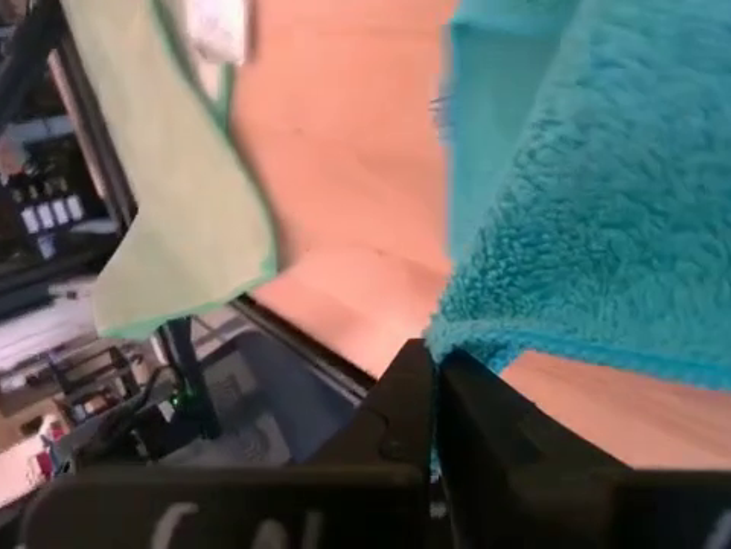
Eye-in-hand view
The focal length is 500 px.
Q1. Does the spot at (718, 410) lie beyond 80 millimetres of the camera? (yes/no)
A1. Yes

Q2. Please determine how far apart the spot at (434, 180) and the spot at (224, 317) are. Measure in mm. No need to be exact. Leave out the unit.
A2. 311

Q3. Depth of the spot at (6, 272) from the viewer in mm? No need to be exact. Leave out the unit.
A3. 471

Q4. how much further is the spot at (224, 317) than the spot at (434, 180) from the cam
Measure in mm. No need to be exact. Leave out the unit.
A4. 258

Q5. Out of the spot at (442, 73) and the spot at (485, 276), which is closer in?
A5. spot at (485, 276)

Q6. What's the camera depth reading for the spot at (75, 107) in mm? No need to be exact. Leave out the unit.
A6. 483

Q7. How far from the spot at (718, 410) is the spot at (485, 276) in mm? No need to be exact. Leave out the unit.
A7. 100

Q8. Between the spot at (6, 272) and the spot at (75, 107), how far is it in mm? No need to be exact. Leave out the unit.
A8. 167

